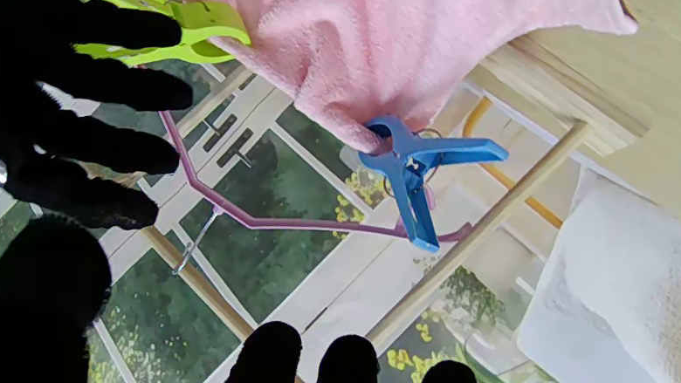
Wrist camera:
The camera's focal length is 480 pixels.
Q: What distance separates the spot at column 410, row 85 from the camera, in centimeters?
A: The camera is 43.1 cm from the spot at column 410, row 85.
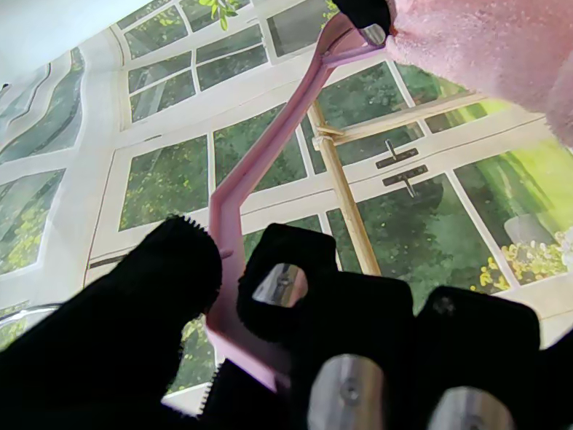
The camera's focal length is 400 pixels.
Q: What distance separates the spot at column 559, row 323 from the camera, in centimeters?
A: The camera is 45.7 cm from the spot at column 559, row 323.
